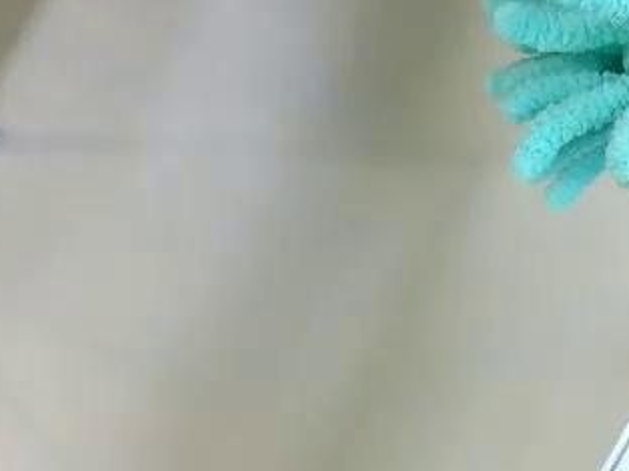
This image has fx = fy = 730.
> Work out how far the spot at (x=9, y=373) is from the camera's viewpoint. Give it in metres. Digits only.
0.33
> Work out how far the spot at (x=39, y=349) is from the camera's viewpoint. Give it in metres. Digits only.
0.34
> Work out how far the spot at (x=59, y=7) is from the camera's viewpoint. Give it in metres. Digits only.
0.33
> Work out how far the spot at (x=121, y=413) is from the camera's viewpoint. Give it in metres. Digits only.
0.36
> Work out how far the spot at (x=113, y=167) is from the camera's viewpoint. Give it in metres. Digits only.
0.35
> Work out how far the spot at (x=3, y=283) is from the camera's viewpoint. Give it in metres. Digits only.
0.33
